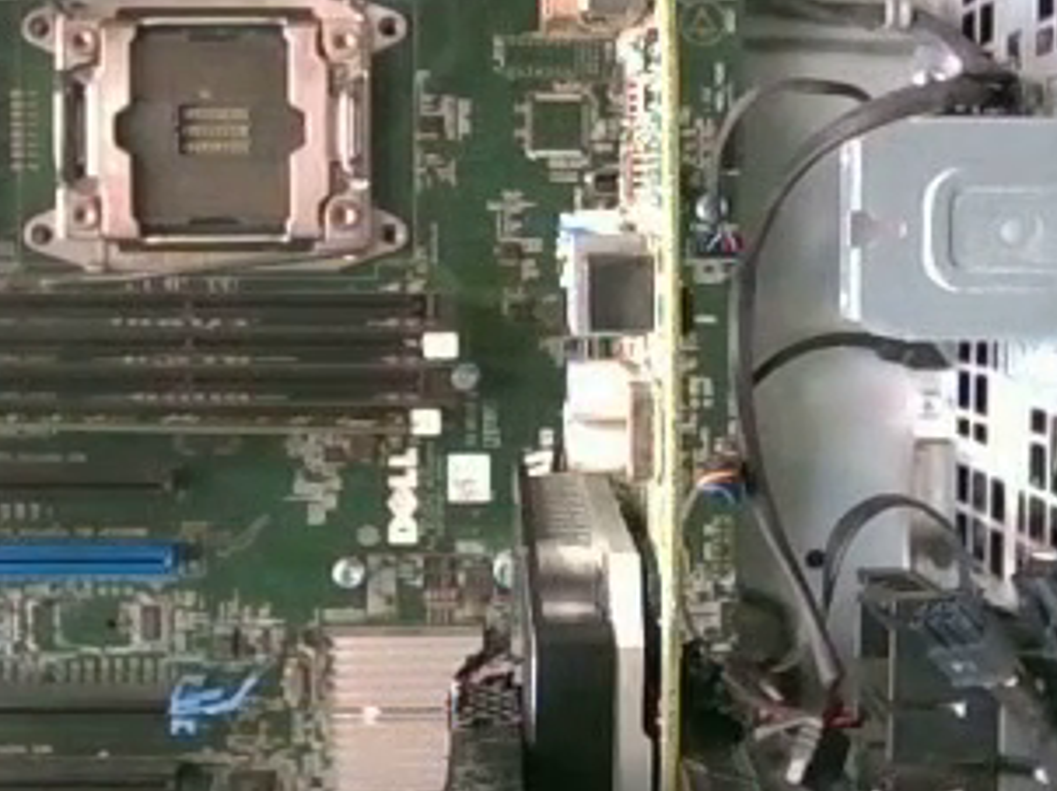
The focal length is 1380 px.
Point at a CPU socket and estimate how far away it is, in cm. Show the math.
Location: (211, 110)
Endpoints: (57, 131), (369, 131)
Size in the image = 369 - 57 = 312 px
True size ≈ 8.3 cm
Depth = focal length · true size / size in the image = 1380 · 8.3 / 312 = 36.7 cm
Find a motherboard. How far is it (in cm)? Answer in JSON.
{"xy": [120, 239], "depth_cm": 36.8}
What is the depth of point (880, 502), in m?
0.363
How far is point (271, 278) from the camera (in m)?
0.372
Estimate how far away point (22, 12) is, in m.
0.369
